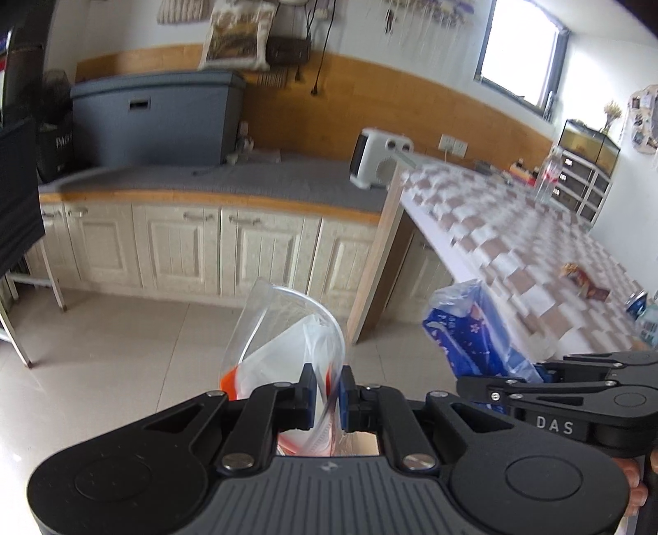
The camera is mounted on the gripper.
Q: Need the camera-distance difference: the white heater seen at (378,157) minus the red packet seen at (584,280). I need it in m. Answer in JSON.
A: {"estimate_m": 0.74}
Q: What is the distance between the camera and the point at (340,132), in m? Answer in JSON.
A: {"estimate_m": 1.34}
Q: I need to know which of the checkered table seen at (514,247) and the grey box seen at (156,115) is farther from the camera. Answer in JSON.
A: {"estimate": "grey box"}
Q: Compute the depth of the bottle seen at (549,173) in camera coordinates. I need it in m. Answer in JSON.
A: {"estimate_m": 0.69}
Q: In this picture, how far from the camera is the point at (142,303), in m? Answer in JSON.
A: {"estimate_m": 1.14}
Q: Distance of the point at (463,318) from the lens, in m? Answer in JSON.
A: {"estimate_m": 0.21}
